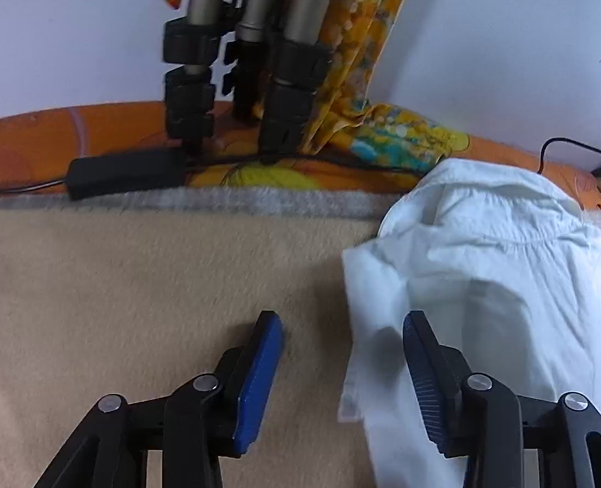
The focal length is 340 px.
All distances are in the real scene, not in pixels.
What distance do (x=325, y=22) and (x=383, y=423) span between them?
0.17 m

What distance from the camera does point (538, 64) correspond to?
7.32 inches

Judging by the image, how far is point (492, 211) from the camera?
163 mm

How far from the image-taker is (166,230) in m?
0.14

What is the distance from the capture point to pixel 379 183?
184 mm

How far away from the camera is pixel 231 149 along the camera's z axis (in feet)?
0.59

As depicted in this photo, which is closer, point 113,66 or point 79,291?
point 79,291

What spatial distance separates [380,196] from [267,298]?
88 millimetres

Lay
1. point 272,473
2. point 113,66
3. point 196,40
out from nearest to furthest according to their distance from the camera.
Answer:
point 272,473 < point 196,40 < point 113,66

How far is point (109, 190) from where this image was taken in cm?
14.5

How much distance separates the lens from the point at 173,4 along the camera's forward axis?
4.07 inches

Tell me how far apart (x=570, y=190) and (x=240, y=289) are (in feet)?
1.06

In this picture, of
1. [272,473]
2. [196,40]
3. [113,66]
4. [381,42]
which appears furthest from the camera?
[113,66]

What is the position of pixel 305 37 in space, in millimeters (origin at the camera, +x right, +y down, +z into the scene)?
(0, -89, 126)

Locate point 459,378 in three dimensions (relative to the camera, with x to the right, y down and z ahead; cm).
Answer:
(4.0, 3.5, 7.4)

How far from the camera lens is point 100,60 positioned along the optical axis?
0.17 m

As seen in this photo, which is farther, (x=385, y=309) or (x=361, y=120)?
(x=361, y=120)

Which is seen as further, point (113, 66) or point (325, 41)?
point (113, 66)

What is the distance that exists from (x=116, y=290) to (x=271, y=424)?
0.08 meters

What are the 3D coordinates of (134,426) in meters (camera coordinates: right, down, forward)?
(-0.041, 0.043, 0.064)

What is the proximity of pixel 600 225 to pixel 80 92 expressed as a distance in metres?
0.46

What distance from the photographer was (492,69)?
19.6cm

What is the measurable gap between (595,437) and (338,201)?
15.0cm
